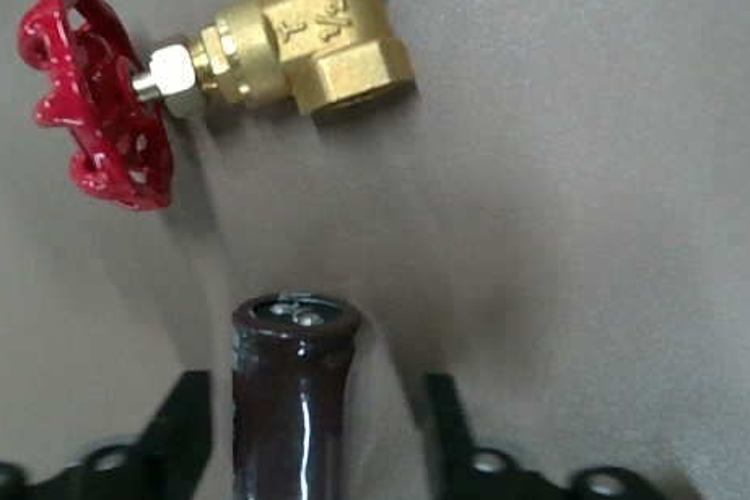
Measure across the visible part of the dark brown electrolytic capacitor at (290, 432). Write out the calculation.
Physical span ≈ 2.4 cm
Opposite edges: (233, 432), (342, 432)
Span in the image = 342 - 233 = 109 px
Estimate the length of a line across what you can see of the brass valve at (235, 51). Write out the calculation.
Physical span ≈ 5.6 cm
Opposite edges: (134, 85), (383, 2)
Span in the image = √((383 - 134)² + (85 - 2)²) = 262 px
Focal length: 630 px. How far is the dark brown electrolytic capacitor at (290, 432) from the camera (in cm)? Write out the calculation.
Distance from the camera = focal length · physical span / span in the image = 630 · 2.4 / 109 = 13.9 cm
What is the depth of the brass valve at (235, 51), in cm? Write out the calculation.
Distance from the camera = focal length · physical span / span in the image = 630 · 5.6 / 262 = 13.5 cm
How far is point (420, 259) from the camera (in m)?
0.155
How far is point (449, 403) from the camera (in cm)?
14.0
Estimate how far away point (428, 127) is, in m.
0.151
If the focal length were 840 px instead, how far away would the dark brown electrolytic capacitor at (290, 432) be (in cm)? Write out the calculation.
Distance from the camera = focal length · physical span / span in the image = 840 · 2.4 / 109 = 18.5 cm
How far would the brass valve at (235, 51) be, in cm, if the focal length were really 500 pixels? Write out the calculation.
Distance from the camera = focal length · physical span / span in the image = 500 · 5.6 / 262 = 10.7 cm
